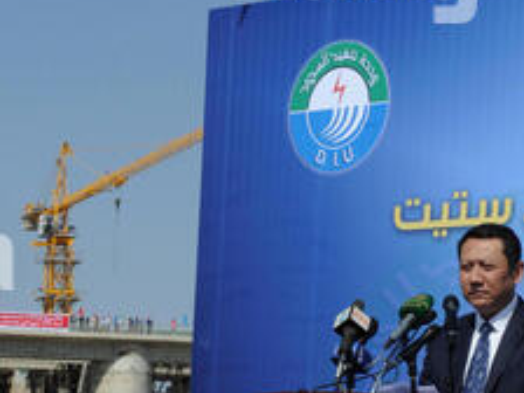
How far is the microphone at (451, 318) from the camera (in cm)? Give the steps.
Edges: (451, 294), (451, 342)
Physical size across the line of sight ≈ 37.0 cm
Size in the image = 342 - 294 = 48 px
Focal length ≈ 1850 px
Distance = focal length · physical size / size in the image = 1850 · 37.0 / 48 = 1426.0 cm
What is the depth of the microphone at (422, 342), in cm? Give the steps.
Edges: (435, 317), (401, 357)
Physical size across the line of sight ≈ 32.2 cm
Size in the image = √((435 - 401)² + (357 - 317)²) = 52 px
Distance = focal length · physical size / size in the image = 1850 · 32.2 / 52 = 1145.6 cm
